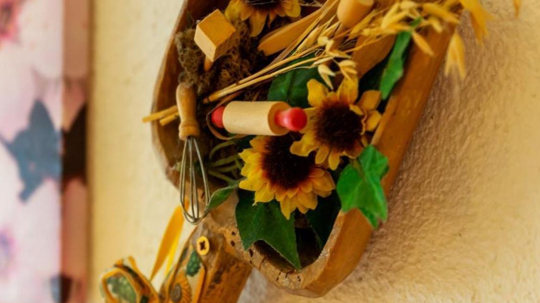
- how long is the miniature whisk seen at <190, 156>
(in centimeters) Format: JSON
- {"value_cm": 7.5}
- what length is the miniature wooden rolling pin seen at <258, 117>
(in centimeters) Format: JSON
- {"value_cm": 4.7}
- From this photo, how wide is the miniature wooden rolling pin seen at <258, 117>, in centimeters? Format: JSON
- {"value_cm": 1.6}
